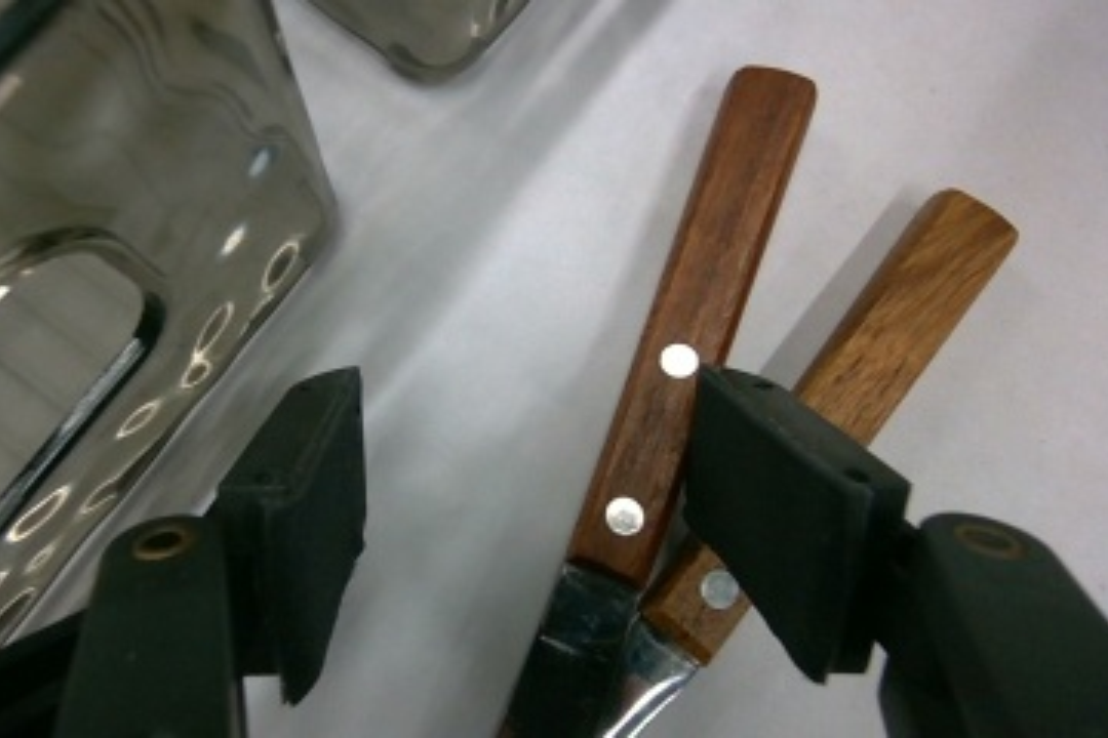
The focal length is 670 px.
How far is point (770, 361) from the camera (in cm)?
12.4
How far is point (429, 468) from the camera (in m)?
0.118
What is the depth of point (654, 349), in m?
0.111
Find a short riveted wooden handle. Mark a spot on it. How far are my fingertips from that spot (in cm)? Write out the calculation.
Where the fingertips would meet: pixel (530, 414), depth ≈ 11.4 cm
Short riveted wooden handle: pixel (752, 149), depth ≈ 12.0 cm
Ahead = object depth − fingertip depth = 12.0 − 11.4 = 0.6 cm
Right of the fingertips ≈ 4.1 cm
Down from the fingertips ≈ -4.7 cm
Straight-line distance = √(ahead² + right² + down²) = √(0.6² + 4.1² + (-4.7)²) = 6.3 cm
